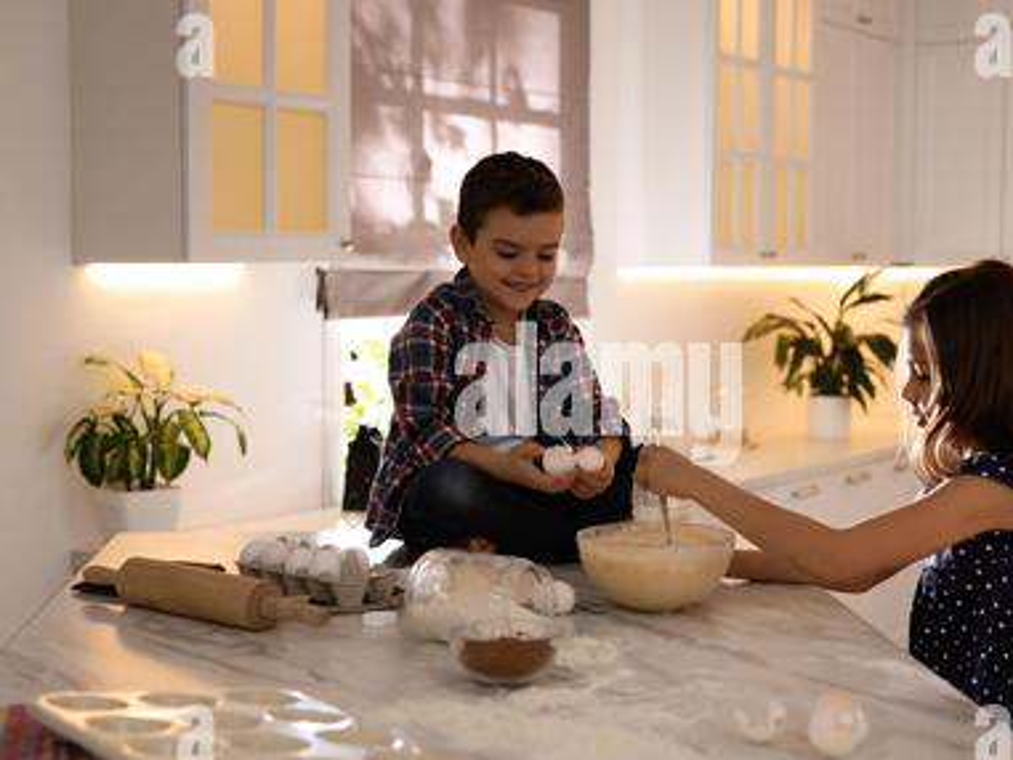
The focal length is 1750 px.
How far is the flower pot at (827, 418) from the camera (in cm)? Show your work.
Endpoints: (807, 418), (852, 418)
True size ≈ 15.2 cm
Apparent size = 852 - 807 = 45 px
Depth = focal length * true size / apparent size = 1750 * 15.2 / 45 = 591.1 cm
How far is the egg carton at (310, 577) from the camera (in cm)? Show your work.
Endpoints: (242, 547), (401, 602)
True size ≈ 20.9 cm
Apparent size = sqrt((401 - 242)^2 + (602 - 547)^2) = 168 px
Depth = focal length * true size / apparent size = 1750 * 20.9 / 168 = 217.7 cm
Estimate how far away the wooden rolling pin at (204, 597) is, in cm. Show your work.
Endpoints: (85, 567), (327, 618)
True size ≈ 29.1 cm
Apparent size = sqrt((327 - 85)^2 + (618 - 567)^2) = 247 px
Depth = focal length * true size / apparent size = 1750 * 29.1 / 247 = 206.2 cm
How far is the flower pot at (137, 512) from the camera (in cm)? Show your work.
Endpoints: (97, 511), (181, 508)
True size ≈ 17.4 cm
Apparent size = sqrt((181 - 97)^2 + (511 - 508)^2) = 84 px
Depth = focal length * true size / apparent size = 1750 * 17.4 / 84 = 362.5 cm
